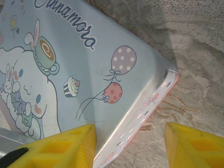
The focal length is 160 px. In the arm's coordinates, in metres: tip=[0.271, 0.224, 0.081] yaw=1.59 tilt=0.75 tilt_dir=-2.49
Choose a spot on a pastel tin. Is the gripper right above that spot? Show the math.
Pastel tin: at (80, 55)
Spot straight below the gripper: (163, 116)
Gap right in the picture ≈ -0.032 m
Gap up in the picture ≈ 0.048 m
Picture right, in the arm's axes = (cos(yaw), sin(yaw)) = (cos(1.59), sin(1.59)) = (-0.019, 1.000)
Picture up, in the arm's axes = (-sin(yaw), cos(yaw)) = (-1.000, -0.019)
Move = gap right × picture right + gap up × picture up = -0.032 × (-0.019, 1.000) + 0.048 × (-1.000, -0.019) = (-0.047, -0.033) m
New position = tip + move = (0.271, 0.224) + (-0.047, -0.033) = (0.224, 0.191) m
Length of the move = √((-0.047)² + (-0.033)²) = 0.057 m
Lined up (within 0.02 m)? 0.057 ≥ 0.02, so no
